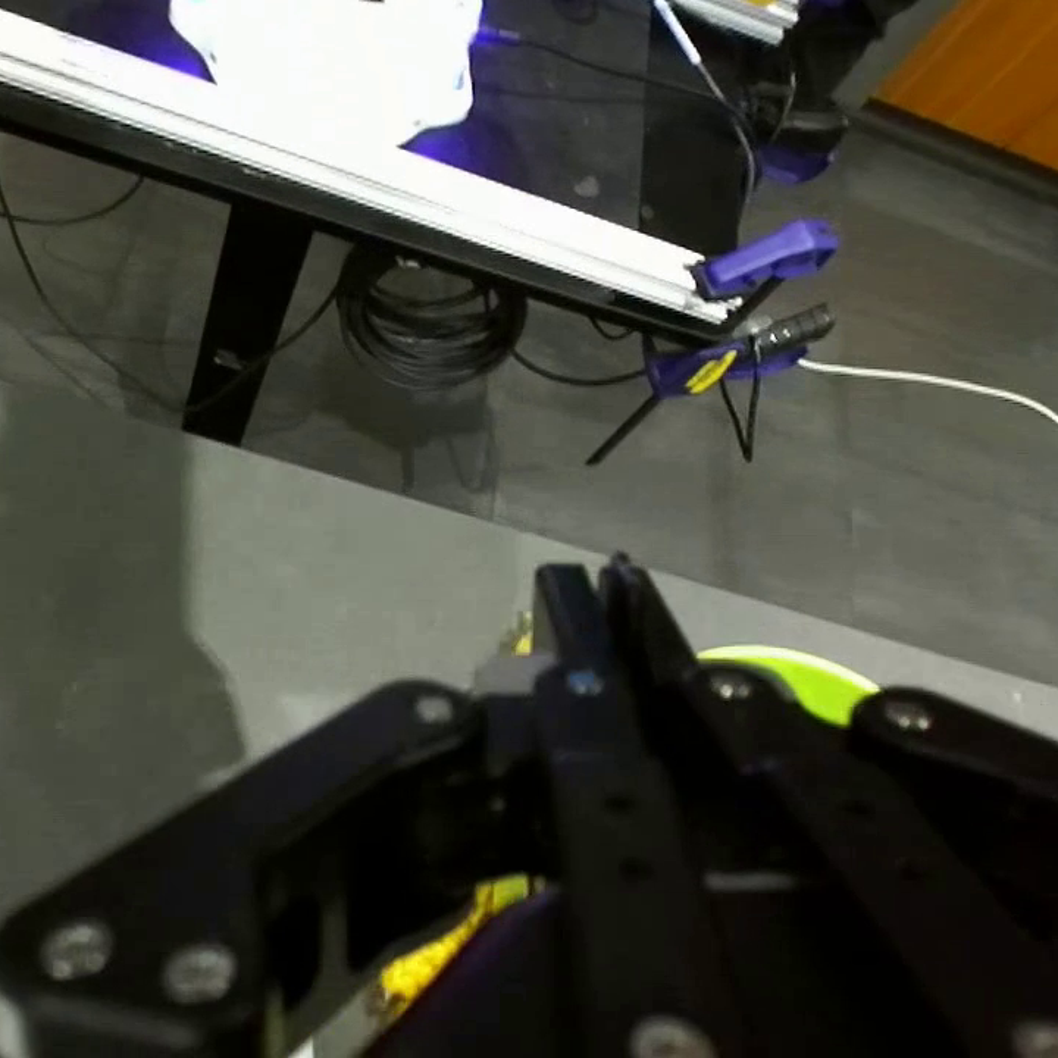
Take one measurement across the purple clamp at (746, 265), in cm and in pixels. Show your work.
True size ≈ 8.1 cm
Opposite edges: (695, 283), (835, 236)
Apparent size = sqrt((835 - 695)^2 + (283 - 236)^2) = 148 px
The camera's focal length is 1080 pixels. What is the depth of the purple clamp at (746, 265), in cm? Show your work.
Distance = focal length * true size / apparent size = 1080 * 8.1 / 148 = 59.1 cm
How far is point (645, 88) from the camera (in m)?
0.722
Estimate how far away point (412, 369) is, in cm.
85.3
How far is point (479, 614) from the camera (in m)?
0.456
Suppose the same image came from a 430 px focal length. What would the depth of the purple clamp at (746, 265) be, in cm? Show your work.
Distance = focal length * true size / apparent size = 430 * 8.1 / 148 = 23.5 cm
